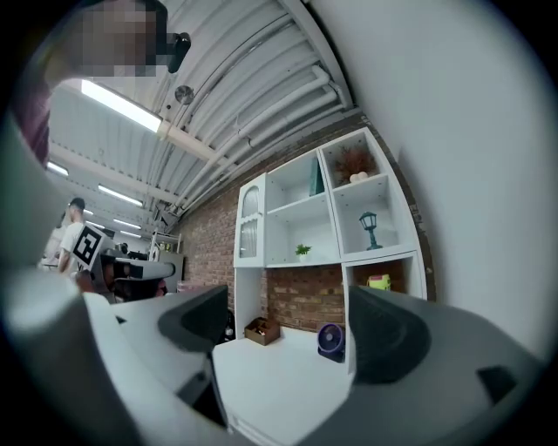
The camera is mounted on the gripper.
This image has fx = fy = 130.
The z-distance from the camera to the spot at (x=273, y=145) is 5 feet.
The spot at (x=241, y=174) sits 6 feet from the camera.
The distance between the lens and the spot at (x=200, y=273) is 6 feet.
